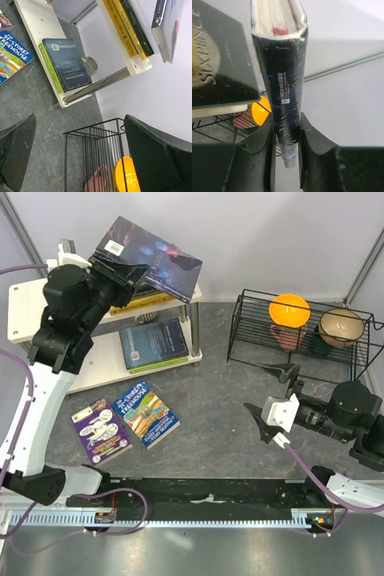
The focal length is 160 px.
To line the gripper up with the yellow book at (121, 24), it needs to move 103 millimeters to the right.
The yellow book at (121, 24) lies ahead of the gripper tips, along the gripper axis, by 314 millimeters.
